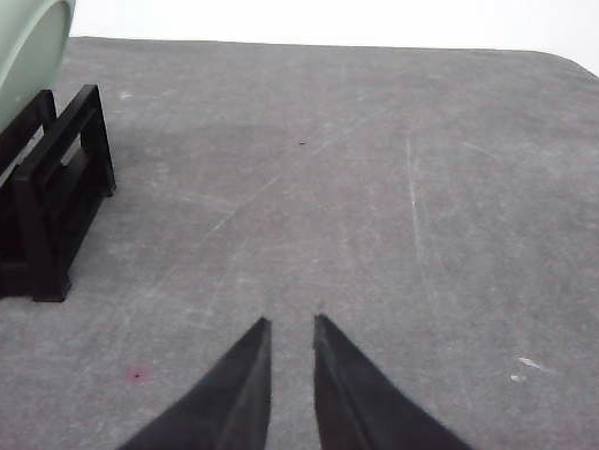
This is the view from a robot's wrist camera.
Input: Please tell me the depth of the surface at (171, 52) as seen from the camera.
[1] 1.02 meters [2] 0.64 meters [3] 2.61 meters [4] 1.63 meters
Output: [2]
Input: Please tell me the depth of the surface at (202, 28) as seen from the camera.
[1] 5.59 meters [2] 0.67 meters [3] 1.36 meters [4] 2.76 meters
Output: [2]
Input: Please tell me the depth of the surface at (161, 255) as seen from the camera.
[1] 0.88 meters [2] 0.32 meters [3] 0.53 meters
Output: [2]
